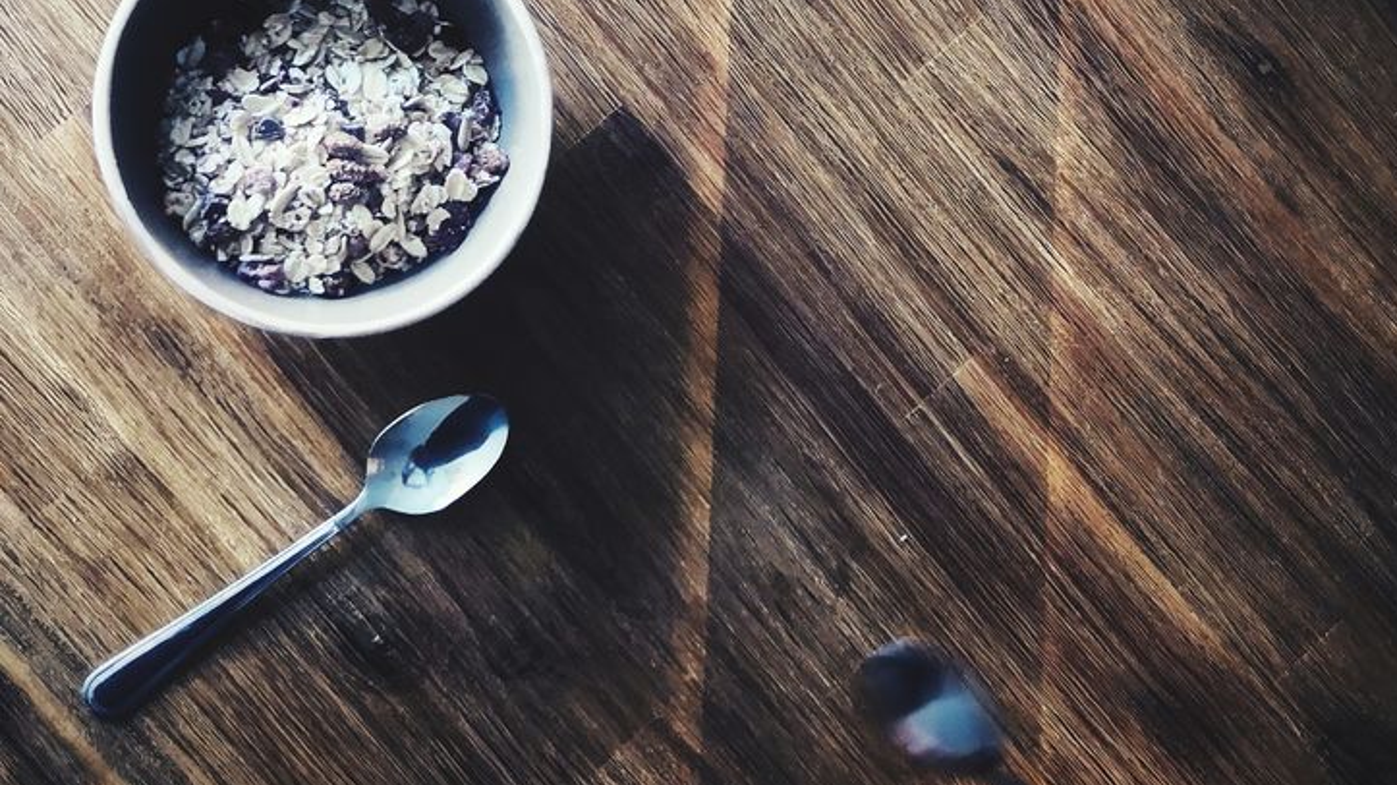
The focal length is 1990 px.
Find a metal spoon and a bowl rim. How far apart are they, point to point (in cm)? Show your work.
Metal spoon: at (391, 488), depth: about 53.0 cm
Bowl rim: at (333, 306), depth: about 48.2 cm
Difference across the image: about 5.3 cm
Depth difference = 53.0 - 48.2 = 4.8 cm
Straight-line distance = sqrt(difference across the image^2 + depth difference^2) = sqrt(5.3^2 + 4.8^2) = 7.2 cm
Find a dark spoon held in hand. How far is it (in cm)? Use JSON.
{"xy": [970, 747], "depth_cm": 54.6}
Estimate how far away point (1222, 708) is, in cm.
56.4
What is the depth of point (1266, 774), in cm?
56.5
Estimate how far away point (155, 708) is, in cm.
52.9
